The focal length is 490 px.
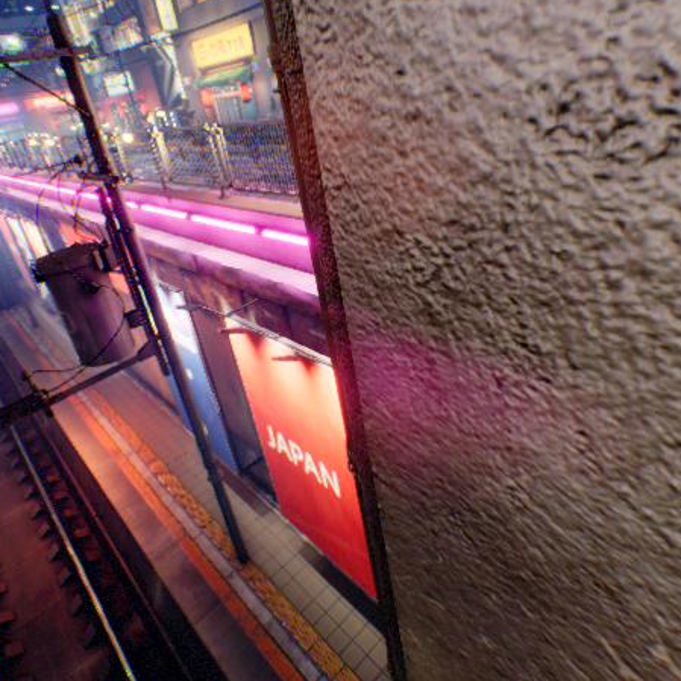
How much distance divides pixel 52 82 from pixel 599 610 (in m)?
54.4

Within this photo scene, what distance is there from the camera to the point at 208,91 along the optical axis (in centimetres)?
2565

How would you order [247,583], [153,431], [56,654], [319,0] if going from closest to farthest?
[319,0]
[247,583]
[56,654]
[153,431]

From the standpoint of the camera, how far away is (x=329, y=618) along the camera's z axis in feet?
30.5

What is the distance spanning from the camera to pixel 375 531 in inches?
120

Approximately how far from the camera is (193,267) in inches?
347

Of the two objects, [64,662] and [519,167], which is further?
[64,662]

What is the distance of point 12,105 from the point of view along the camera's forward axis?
157 feet

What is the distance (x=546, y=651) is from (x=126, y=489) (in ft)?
43.4

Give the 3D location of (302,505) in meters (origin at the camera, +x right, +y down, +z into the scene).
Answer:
(-0.67, 2.78, 8.64)

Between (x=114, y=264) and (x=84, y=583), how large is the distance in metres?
9.12

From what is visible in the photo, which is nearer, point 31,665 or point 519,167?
point 519,167

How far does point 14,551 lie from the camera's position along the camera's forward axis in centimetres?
1330

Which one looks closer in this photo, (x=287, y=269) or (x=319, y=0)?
(x=319, y=0)

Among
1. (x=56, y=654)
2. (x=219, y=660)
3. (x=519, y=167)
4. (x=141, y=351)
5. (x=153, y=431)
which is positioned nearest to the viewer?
(x=519, y=167)

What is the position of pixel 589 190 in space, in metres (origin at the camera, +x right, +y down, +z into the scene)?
(0.42, -0.26, 0.81)

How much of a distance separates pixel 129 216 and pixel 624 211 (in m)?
7.14

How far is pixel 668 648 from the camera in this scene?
1.18m

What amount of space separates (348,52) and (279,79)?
1.42 m

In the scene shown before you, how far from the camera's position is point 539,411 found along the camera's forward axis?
3.70ft

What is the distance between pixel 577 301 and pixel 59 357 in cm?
2261

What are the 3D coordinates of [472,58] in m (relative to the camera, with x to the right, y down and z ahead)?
(0.24, -0.52, 0.84)

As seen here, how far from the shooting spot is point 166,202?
9.72 metres
